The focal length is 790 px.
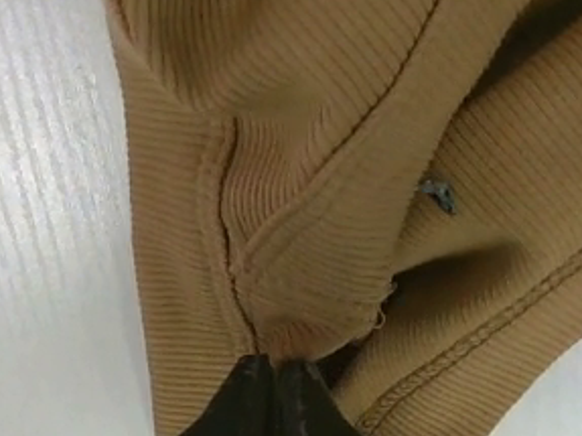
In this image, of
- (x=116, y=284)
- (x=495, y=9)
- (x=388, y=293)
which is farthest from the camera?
(x=116, y=284)

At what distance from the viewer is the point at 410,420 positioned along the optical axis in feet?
0.494

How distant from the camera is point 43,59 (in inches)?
6.35

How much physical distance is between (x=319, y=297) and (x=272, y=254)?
12 mm

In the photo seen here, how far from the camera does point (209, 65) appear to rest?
0.420 ft

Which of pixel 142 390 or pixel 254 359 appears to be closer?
pixel 254 359

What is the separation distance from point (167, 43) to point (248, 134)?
0.019 meters

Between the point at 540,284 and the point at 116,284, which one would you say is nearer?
the point at 540,284

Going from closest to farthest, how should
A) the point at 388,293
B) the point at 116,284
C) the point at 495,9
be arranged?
the point at 495,9 < the point at 388,293 < the point at 116,284

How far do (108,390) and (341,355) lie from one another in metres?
0.065

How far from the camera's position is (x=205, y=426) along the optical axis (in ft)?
0.343

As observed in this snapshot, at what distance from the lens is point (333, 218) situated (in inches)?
5.00

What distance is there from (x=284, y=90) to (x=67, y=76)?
0.061 meters

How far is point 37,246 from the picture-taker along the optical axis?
174mm

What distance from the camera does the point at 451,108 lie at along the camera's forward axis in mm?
124

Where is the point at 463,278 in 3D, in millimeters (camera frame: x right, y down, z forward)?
(30, 11, 140)

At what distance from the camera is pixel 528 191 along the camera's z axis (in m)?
0.130

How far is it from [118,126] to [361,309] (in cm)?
6.4

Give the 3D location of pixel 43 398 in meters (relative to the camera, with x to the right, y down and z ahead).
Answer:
(-0.059, 0.043, 0.186)

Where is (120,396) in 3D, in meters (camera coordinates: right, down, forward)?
(-0.040, 0.042, 0.184)

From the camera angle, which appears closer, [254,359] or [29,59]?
[254,359]

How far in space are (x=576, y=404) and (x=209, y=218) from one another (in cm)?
9.6

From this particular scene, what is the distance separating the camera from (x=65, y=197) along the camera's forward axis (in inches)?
6.69
